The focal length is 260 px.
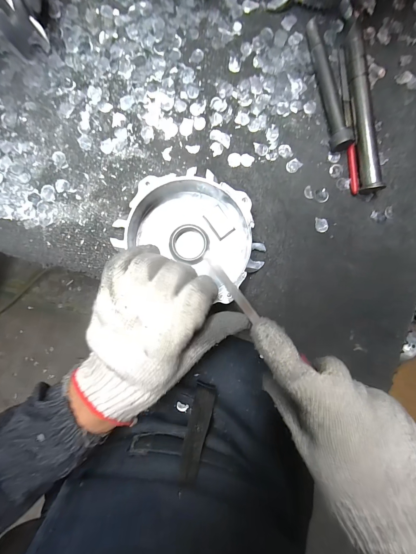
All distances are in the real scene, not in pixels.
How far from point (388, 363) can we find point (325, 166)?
244 mm

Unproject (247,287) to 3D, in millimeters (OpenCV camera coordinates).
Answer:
(46, 12, 303)

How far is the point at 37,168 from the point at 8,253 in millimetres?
102

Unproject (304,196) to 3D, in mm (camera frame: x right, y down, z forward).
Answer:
(113, -94, 308)

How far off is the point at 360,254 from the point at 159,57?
1.078ft

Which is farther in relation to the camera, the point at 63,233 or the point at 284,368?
the point at 63,233

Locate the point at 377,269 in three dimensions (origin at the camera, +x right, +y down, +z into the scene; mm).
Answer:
(198, -8, 306)

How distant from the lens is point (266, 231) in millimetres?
305

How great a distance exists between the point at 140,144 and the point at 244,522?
39.9cm

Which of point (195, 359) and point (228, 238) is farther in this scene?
point (228, 238)

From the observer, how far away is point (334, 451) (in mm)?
192

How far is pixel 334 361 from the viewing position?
0.245 meters

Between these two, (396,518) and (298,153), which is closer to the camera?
(396,518)

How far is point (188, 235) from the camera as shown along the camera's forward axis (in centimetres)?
29.2

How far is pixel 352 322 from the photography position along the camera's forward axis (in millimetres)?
305

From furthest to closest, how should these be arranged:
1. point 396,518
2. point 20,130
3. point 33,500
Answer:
point 20,130
point 33,500
point 396,518

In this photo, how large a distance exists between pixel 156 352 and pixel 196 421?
0.493ft

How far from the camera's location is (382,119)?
31.5cm

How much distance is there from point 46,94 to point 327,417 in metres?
0.431

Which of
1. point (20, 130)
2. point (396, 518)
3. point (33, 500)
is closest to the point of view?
point (396, 518)

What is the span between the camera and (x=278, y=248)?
0.305 metres

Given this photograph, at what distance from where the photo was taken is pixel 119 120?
0.988 ft

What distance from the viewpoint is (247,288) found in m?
0.302
